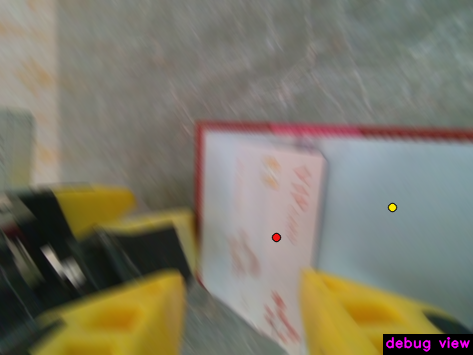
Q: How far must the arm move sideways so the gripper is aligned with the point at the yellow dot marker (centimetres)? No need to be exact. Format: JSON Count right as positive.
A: {"right_cm": 5}
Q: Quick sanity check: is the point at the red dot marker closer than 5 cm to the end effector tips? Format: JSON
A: {"value": true}
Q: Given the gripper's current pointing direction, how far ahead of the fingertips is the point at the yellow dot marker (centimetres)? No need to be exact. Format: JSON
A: {"value_cm": 1}
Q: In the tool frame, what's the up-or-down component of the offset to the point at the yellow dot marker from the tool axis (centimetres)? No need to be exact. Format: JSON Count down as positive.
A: {"down_cm": -2}
